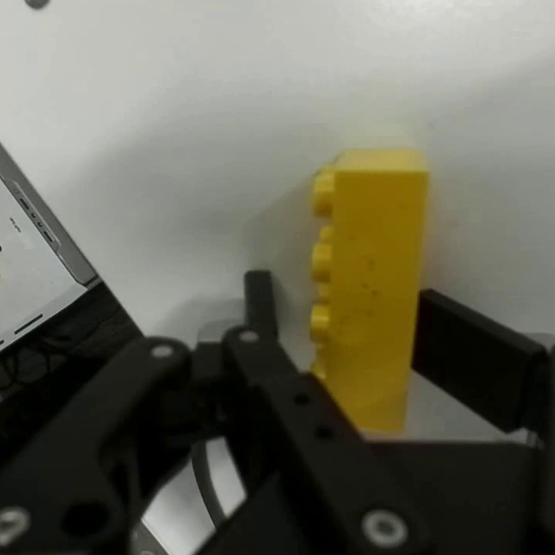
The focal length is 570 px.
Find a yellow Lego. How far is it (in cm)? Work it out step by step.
Pixel: (381, 286)
Edges: (315, 286), (418, 294)
Span in the image = √((418 - 315)² + (294 - 286)²) = 103 px
Real span ≈ 2.5 cm
Depth = focal length × real span / span in the image = 570 × 2.5 / 103 = 13.8 cm
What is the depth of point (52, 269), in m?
0.696
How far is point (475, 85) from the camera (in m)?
0.137
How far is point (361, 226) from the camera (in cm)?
13.1
